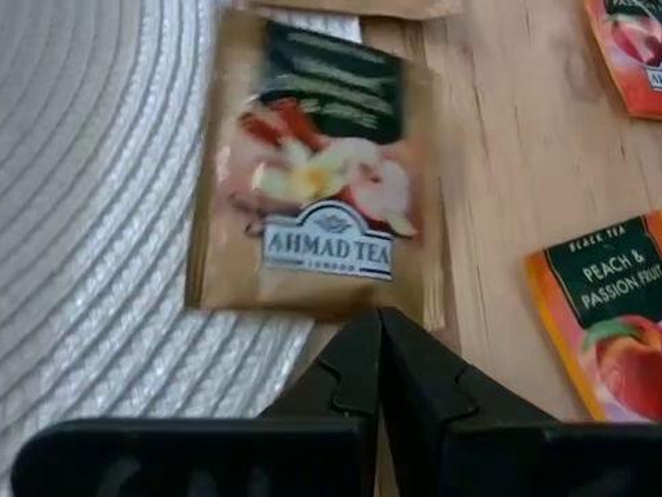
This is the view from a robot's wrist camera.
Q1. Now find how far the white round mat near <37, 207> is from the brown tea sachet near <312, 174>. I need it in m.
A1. 0.063

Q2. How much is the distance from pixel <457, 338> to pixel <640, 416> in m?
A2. 0.053

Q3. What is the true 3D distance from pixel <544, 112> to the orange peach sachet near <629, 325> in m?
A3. 0.075

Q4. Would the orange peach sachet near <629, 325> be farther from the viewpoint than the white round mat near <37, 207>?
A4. yes

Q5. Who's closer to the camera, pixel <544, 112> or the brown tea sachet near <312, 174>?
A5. brown tea sachet near <312, 174>

